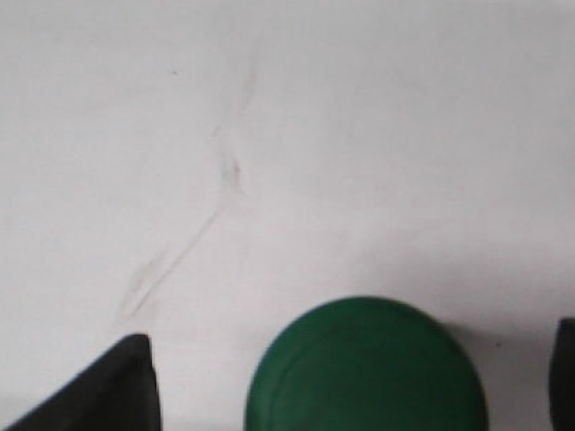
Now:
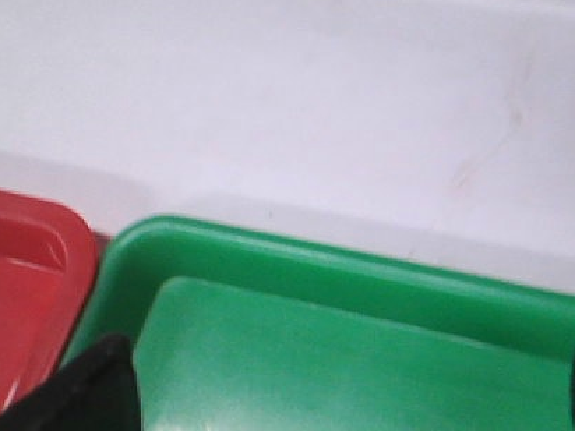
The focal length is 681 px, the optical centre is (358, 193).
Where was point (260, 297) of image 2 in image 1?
out of view
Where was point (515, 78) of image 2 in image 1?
[232, 97]
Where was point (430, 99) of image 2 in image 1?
[89, 144]
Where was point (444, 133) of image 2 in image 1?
[111, 210]
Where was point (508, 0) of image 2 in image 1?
out of view
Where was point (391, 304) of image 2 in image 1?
out of view
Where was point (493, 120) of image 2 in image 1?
[194, 181]
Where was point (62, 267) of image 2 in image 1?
out of view
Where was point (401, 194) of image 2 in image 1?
[33, 339]
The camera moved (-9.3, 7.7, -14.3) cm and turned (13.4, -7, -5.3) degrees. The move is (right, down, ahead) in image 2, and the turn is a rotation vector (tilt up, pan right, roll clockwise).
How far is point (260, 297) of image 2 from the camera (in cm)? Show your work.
In image 1: out of view, so can't triangulate
Estimated depth ≈ 31.8 cm
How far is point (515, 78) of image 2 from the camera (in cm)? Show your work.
In image 1: (232, 97)
Lens distortion: small
With the camera's turn undone = (232, 97) rotated by (-13.4, 7, 5.3) degrees = (319, 250)
Disparity in x = 319 − 515 = -196 px
Pixels from centre = 319 − 358 = -39 px
Depth = (focal length × move right − pixels from centre × move ahead) / disparity = (681 × (-9.3) − (-39) × (-14.3)) / (-196) = (-6333.3 − 557.7) / (-196) = -6891 / (-196) = 35.2 cm
